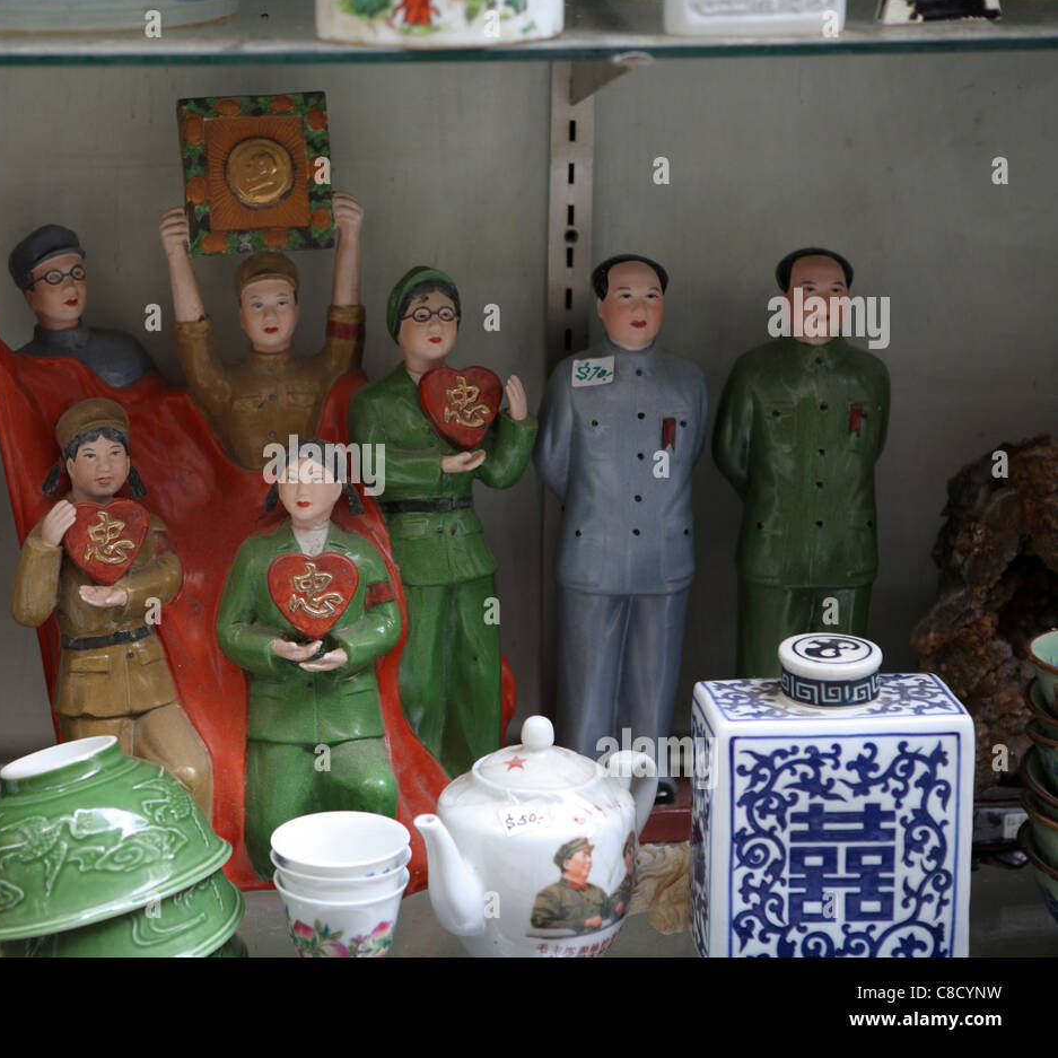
Which one is deeper in the image, the stacked green bowl at pixel (97, 863) or the figurine wearing green cap at pixel (442, 526)?
the figurine wearing green cap
Which one is deeper in the image, the green carved bowl at pixel (142, 927) or the grey uniformed mao statue at pixel (621, 512)?
the grey uniformed mao statue
Measure the straight-line distance from the green carved bowl at pixel (142, 927) to the painted porcelain box at pixel (832, 809). (Unit: cm)
about 32 centimetres
Give an estimate of the overall length of the grey uniformed mao statue at pixel (621, 512). (Unit: cm)
about 26 centimetres
Measure the width of the painted porcelain box at pixel (832, 809) from the image. (Unit: cm)
about 13 centimetres
What is the length of the figurine wearing green cap at pixel (442, 526) at its widest or tallest, whichever is longer (cm)?
about 26 centimetres
